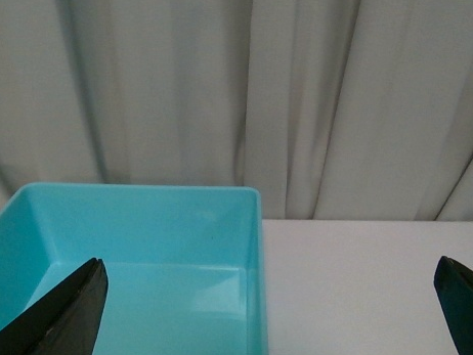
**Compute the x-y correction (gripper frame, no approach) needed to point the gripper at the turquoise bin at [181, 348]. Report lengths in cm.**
5.1 left / 25.3 down

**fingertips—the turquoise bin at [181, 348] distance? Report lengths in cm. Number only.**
30.7

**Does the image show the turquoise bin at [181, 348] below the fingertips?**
yes

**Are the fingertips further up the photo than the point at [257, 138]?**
no

